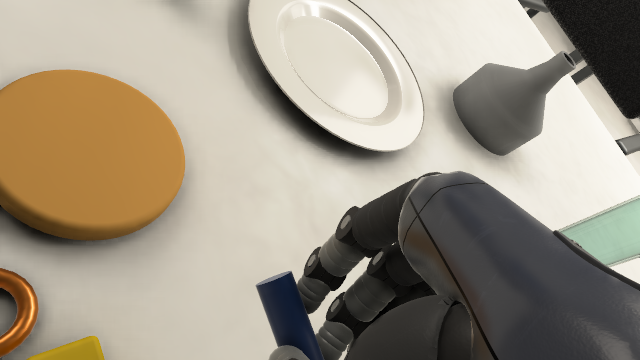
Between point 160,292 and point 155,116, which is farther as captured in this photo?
point 155,116

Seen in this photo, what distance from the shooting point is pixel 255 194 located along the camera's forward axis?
11.93 inches

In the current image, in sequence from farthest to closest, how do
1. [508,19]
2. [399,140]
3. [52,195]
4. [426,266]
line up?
[508,19], [399,140], [52,195], [426,266]

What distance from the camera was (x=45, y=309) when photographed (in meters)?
0.20

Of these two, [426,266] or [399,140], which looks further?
[399,140]

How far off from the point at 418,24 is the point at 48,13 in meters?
0.44

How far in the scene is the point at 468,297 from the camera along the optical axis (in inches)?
3.68

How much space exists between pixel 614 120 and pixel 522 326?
449.3 centimetres

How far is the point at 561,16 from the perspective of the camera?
1.16m

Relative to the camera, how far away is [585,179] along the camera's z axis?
0.67 m

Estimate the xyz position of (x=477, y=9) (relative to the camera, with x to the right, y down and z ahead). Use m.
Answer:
(0.265, -0.287, 0.760)

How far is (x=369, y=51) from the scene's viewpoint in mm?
471

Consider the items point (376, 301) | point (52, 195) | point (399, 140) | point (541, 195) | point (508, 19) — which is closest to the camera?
point (376, 301)

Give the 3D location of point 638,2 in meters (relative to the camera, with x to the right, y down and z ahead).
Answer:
(0.732, -0.408, 1.037)

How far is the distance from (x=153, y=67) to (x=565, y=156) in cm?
59.6

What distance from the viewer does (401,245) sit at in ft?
0.42

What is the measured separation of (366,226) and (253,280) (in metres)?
0.13

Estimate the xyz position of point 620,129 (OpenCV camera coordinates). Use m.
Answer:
(2.516, -0.423, 3.778)

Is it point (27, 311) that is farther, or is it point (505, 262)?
point (27, 311)

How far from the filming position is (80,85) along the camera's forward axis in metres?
0.25

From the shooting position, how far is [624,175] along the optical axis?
782 mm

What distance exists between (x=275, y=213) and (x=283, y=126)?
7.9 centimetres

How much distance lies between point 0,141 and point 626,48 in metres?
1.26
